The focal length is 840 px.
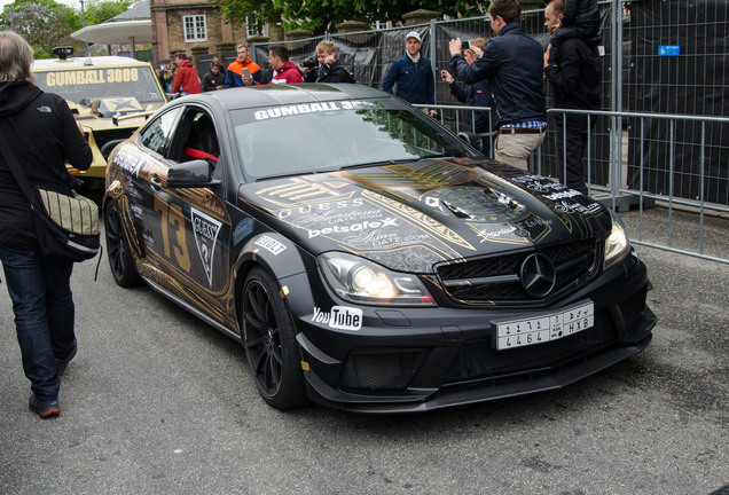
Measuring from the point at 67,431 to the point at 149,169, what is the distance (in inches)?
88.6

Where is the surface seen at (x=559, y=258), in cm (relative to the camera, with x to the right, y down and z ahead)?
(96, 5, 411)

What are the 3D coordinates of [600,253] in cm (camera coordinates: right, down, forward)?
(120, 3, 425)

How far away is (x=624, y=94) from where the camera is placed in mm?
9023

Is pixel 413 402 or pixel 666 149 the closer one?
pixel 413 402

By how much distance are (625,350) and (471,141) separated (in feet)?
6.80

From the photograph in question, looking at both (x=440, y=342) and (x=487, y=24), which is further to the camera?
(x=487, y=24)

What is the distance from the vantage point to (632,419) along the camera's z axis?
395 centimetres

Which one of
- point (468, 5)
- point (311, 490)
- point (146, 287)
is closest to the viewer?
point (311, 490)

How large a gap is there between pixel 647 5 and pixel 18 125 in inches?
262

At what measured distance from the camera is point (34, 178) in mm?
4516

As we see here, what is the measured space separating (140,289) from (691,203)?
5003 millimetres

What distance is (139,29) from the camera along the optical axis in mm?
46062

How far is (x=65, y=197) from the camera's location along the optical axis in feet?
15.1

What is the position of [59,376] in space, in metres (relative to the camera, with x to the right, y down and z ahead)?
(-1.88, 0.79, 5.14)

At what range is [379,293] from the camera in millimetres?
3781

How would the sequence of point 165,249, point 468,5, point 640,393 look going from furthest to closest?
point 468,5, point 165,249, point 640,393

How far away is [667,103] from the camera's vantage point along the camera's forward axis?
8719 millimetres

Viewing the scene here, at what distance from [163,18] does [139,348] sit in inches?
2414

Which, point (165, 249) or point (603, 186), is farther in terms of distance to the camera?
point (603, 186)

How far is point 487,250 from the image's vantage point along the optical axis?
389 centimetres

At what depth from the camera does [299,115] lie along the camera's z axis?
5.32 meters

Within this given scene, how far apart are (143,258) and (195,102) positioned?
1337 mm
